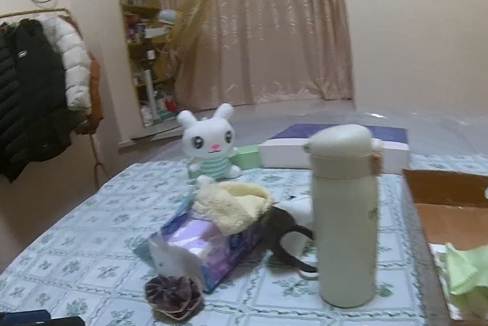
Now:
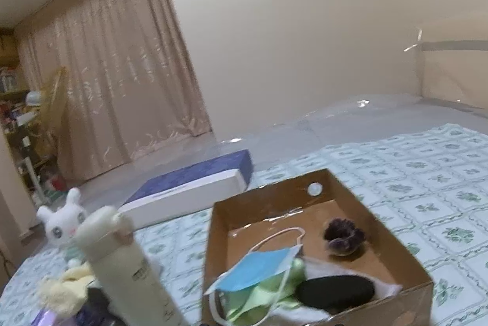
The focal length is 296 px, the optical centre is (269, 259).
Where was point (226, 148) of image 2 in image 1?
[371, 120]
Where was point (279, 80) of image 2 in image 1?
[430, 73]
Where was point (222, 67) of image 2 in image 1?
[379, 42]
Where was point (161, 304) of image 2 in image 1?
[373, 254]
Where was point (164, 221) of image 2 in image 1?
hidden
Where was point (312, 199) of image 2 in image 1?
[485, 202]
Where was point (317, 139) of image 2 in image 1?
[467, 143]
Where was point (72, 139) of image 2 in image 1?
[195, 67]
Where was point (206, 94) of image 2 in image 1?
[356, 62]
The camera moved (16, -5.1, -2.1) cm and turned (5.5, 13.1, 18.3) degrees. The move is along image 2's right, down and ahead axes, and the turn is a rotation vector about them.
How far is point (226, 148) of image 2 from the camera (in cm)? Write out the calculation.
Match in image 1: (371, 120)
Lens distortion: too large to triangulate
Depth ≈ 118.8 cm
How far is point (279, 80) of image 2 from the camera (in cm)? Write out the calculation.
Match in image 1: (430, 73)
Lens distortion: too large to triangulate
Depth ≈ 126.6 cm
